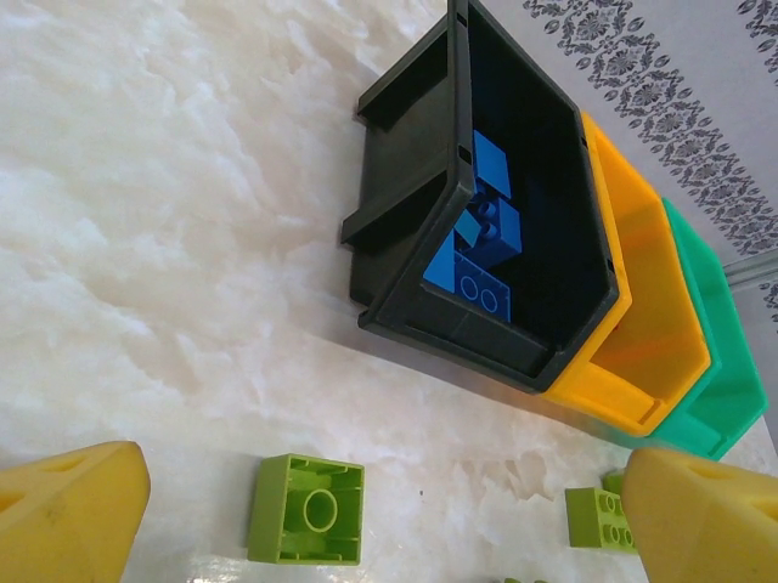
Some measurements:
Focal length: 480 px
left or right of the gripper, the black container seen at (413, 196)?
A. right B. left

A.

The upturned yellow-green lego seen at (306, 508): lateral and vertical shift needed to align the TCP?
A. right: 3 centimetres, up: 7 centimetres B. left: 3 centimetres, down: 7 centimetres C. right: 3 centimetres, down: 7 centimetres D. left: 3 centimetres, up: 7 centimetres

B.

Check the wrist cam and decide if the hand goes up or down to aim at the black container seen at (413, 196).
A. up B. down

A.

How far in the gripper's pointing direction does the upturned yellow-green lego seen at (306, 508) lie beyond the fingertips?
A. 5 centimetres B. 1 centimetre C. 3 centimetres

A.

